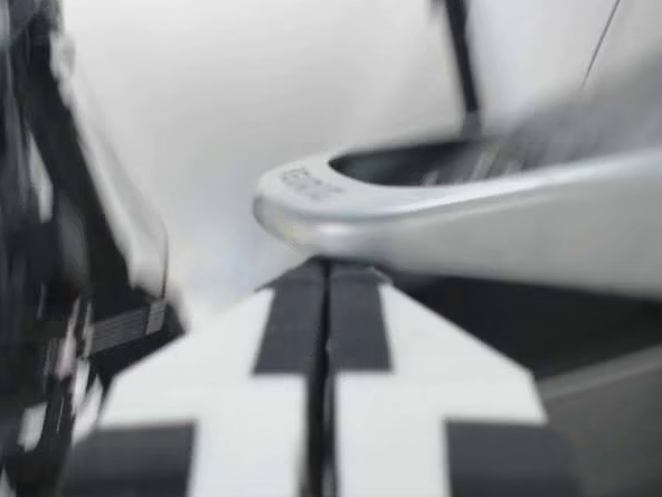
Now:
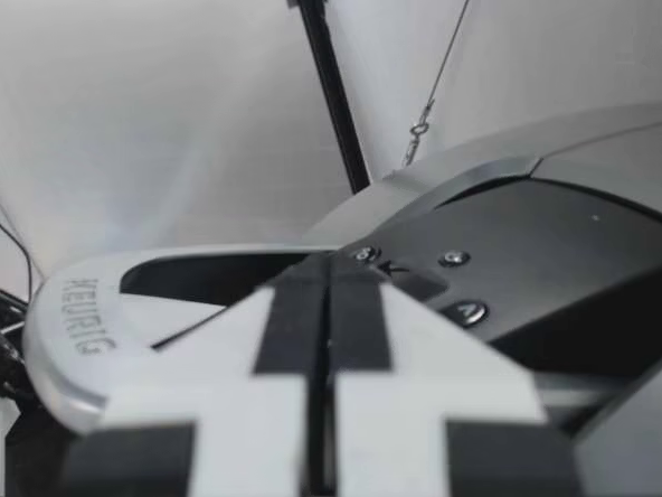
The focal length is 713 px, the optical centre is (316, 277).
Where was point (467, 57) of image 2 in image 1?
[613, 59]
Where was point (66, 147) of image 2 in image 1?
[201, 179]
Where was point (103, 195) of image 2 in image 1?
[232, 226]
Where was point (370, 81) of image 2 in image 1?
[504, 103]
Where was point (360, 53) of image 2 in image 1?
[495, 76]
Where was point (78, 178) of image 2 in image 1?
[210, 210]
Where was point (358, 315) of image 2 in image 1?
on the gripper
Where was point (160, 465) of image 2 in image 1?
on the gripper
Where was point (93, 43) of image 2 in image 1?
[235, 79]
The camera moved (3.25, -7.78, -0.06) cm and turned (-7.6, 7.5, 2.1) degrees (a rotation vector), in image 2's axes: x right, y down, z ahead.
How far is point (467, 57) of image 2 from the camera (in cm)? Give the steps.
Match in image 1: (613, 59)
Lens distortion: small
Without the rotation = (613, 59) rotated by (7.6, -7.5, -2.1) degrees = (511, -46)
Shift in y = -46 − 57 = -103 px
Pixels from centre = -46 − 277 = -323 px
Depth = (focal length × move down − pixels from centre × move ahead) ÷ shift = (713 × (-7.78) − (-323) × (-0.06)) ÷ (-103) = (-5547.14 − 19.38) ÷ (-103) = -5566.52 ÷ (-103) = 54.0 cm
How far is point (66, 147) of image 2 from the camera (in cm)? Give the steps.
Match in image 1: (201, 179)
Lens distortion: small
Without the rotation = (201, 179) rotated by (7.6, -7.5, -2.1) degrees = (92, 82)
Shift in y = 82 − 147 = -65 px
Pixels from centre = 82 − 277 = -195 px
Depth = (focal length × move down − pixels from centre × move ahead) ÷ shift = (713 × (-7.78) − (-195) × (-0.06)) ÷ (-65) = (-5547.14 − 11.7) ÷ (-65) = -5558.84 ÷ (-65) = 85.5 cm
